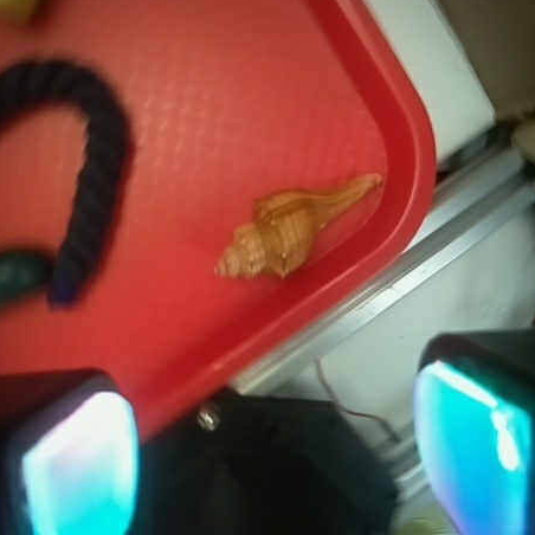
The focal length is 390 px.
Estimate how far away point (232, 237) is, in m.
0.180
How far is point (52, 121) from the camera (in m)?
0.159
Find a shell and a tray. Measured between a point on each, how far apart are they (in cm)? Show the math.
Shell: at (287, 229), depth ≈ 15.7 cm
Tray: at (413, 143), depth ≈ 17.1 cm
Difference in the image plane ≈ 6.8 cm
Depth difference = 17.1 - 15.7 = 1.4 cm
Straight-line distance = sqrt(difference in the image plane^2 + depth difference^2) = sqrt(6.8^2 + 1.4^2) = 6.9 cm
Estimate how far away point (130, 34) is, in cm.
15.9
